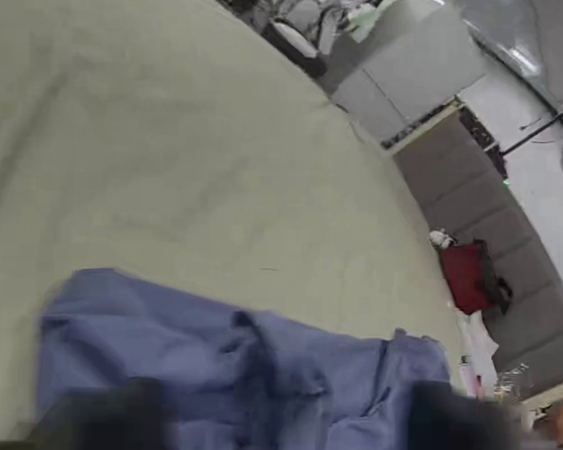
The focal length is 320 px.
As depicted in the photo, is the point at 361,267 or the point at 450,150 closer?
the point at 361,267

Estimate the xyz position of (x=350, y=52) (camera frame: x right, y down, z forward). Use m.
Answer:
(0.747, -1.905, 3.148)

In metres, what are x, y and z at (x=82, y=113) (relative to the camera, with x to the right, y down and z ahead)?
(-0.156, -0.090, 0.212)

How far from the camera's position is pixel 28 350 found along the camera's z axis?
0.11 meters

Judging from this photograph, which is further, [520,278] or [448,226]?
[448,226]

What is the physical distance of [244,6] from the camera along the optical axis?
297.1 cm

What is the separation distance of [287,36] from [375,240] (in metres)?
2.64

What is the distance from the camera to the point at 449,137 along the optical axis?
3.854ft

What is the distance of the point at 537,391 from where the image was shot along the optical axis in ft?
2.28

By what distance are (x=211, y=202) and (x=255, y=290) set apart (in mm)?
86

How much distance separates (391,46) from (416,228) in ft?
8.67

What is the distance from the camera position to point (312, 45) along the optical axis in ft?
9.06

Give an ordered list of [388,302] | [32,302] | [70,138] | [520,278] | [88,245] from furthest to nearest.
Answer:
[520,278], [388,302], [70,138], [88,245], [32,302]

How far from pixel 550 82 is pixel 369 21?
18.084ft

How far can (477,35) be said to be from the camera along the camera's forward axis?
227.29 inches

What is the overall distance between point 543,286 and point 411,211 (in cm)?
52.4

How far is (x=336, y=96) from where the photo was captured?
3.17 m

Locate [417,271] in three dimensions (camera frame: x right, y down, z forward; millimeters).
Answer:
(314, 104, 689)

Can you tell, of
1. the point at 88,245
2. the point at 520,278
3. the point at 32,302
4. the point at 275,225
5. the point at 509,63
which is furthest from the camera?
the point at 509,63

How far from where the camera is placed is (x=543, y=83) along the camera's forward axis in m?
5.16

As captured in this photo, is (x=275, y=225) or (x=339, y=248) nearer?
(x=275, y=225)

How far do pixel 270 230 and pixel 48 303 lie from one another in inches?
8.80

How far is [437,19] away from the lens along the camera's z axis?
2.50 meters
